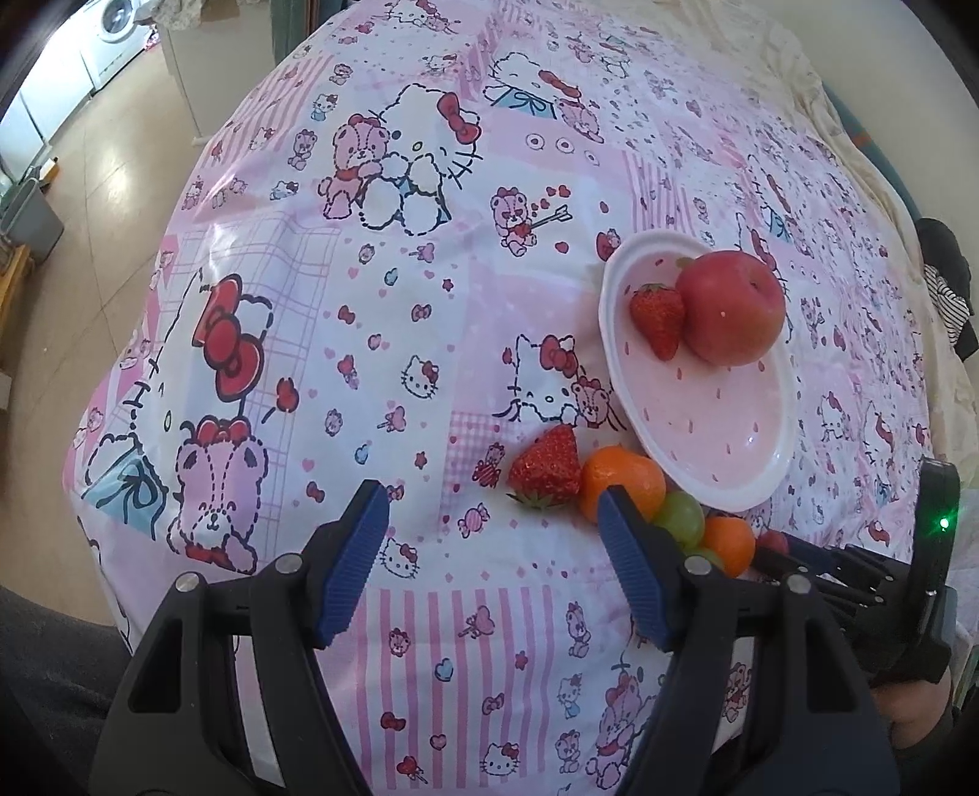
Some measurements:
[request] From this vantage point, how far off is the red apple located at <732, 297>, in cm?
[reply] Estimated at 19.1 cm.
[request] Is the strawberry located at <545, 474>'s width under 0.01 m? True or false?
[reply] false
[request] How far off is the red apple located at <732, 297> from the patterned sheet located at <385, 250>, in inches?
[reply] I get 7.9 in.
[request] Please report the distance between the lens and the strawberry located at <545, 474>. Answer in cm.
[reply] The strawberry located at <545, 474> sits about 15.9 cm away.
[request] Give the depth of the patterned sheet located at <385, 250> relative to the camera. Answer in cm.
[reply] That's 17.2 cm.
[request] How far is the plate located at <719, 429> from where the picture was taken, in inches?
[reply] Roughly 9.1 in from the viewpoint.
